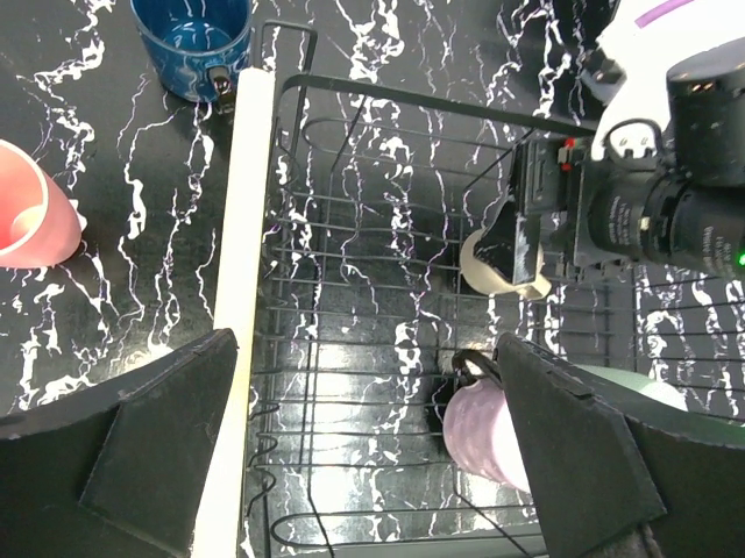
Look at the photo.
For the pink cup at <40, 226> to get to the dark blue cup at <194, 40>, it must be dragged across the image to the right.
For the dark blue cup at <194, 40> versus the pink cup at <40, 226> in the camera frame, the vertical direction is up.
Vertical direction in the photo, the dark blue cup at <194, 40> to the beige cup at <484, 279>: down.
